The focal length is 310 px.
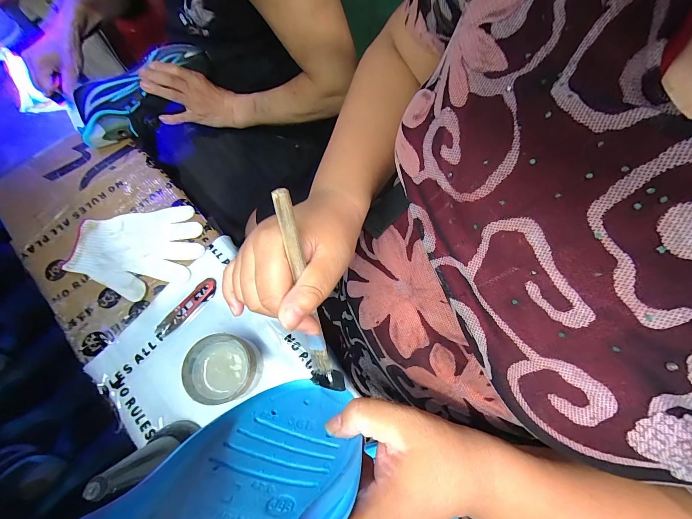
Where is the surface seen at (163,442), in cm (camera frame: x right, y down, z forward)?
(-20.8, 20.8, 34.7)

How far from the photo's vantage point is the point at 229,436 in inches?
7.54

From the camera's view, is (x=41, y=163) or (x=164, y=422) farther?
(x=41, y=163)

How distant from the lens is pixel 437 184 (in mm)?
202

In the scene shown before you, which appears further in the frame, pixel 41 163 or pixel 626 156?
pixel 41 163

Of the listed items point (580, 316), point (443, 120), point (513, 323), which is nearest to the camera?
point (580, 316)

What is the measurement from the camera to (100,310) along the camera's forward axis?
0.448 metres

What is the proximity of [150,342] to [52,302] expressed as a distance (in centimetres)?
17.2

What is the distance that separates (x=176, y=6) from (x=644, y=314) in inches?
29.55

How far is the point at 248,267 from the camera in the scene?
8.37 inches

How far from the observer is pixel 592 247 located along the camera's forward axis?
13.9cm

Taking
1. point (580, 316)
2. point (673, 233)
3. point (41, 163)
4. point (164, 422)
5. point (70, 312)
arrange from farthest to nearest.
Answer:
point (41, 163)
point (70, 312)
point (164, 422)
point (580, 316)
point (673, 233)

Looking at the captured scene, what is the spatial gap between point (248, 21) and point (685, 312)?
61.5 centimetres

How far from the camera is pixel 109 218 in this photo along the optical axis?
1.601 ft

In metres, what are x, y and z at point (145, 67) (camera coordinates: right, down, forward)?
(-0.335, -0.321, 0.509)

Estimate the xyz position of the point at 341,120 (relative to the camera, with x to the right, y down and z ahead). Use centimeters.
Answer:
(-0.4, -13.4, 29.4)

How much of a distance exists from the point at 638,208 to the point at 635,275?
2.9 centimetres

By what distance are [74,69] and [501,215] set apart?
77.5 cm

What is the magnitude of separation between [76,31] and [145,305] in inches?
21.65

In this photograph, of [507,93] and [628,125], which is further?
[507,93]

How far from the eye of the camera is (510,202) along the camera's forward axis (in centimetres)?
16.5

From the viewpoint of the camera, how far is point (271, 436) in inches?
7.82

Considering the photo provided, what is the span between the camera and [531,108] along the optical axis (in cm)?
16.3
